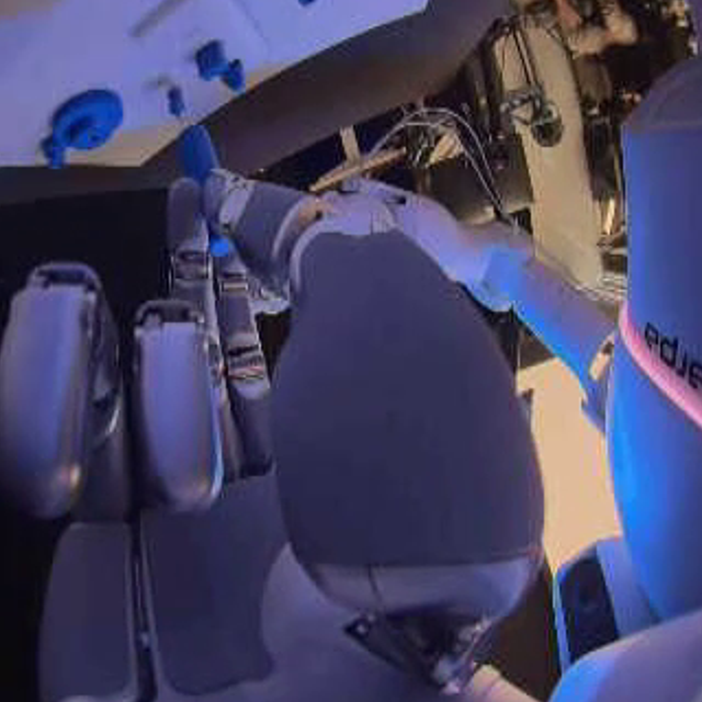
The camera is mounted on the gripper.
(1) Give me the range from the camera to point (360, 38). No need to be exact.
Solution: ~10 inches.
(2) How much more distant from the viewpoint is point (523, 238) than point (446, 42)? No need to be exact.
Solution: ~6 inches.
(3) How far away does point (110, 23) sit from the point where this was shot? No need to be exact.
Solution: ~3 inches.
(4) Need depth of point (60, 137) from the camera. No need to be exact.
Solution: ~5 inches.
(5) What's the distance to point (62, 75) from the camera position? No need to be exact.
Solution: ~4 inches.
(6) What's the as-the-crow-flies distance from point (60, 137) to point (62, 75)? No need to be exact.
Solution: ~2 inches.
